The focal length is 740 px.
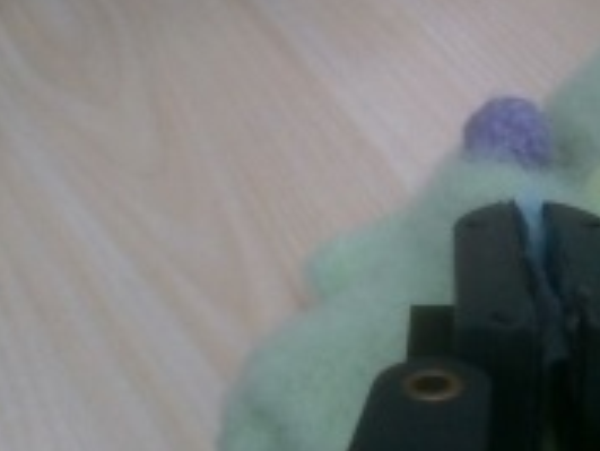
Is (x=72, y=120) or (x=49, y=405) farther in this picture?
(x=72, y=120)

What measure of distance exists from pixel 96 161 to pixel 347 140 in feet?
0.215

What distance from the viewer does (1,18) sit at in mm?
238

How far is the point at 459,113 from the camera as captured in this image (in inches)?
7.00

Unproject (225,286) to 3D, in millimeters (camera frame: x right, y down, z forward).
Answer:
(-16, 14, 176)

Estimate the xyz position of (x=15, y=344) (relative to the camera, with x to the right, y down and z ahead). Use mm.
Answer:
(-63, 27, 185)

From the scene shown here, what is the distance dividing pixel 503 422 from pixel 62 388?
12.5cm

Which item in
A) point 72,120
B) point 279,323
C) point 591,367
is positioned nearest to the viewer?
point 591,367

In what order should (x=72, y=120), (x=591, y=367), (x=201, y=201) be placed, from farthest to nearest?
(x=72, y=120)
(x=201, y=201)
(x=591, y=367)

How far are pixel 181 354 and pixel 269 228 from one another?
34 mm

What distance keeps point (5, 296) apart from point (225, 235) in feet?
0.178

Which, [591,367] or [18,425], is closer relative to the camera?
[591,367]

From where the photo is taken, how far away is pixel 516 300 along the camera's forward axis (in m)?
0.079

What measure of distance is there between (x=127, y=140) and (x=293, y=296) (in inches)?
2.61

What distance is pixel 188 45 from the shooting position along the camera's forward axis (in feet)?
0.699

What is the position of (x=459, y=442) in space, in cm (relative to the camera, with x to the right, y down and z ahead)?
(1.3, 1.8, 6.1)

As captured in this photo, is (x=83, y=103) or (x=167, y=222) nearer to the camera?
(x=167, y=222)

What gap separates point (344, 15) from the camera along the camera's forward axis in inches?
7.97

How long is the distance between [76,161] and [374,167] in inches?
3.11

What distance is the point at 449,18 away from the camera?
0.192 m

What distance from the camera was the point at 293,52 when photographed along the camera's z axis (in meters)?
0.202

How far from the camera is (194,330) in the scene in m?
0.173

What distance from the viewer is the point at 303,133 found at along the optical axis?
7.42 inches
